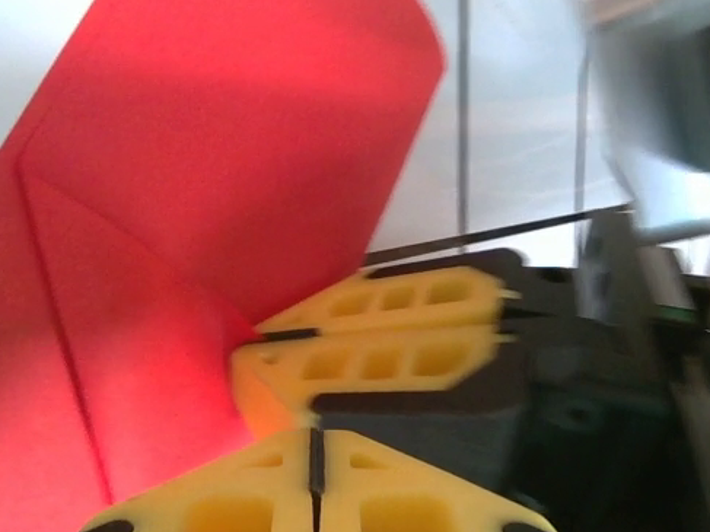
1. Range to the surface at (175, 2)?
about 4.7 inches
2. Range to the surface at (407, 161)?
about 7.2 inches
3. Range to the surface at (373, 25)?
about 6.5 inches
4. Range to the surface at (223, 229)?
about 5.3 inches
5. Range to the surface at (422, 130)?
about 7.4 inches
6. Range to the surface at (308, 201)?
about 6.1 inches
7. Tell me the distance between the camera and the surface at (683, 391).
about 4.1 inches
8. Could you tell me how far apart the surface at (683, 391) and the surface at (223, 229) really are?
about 3.9 inches
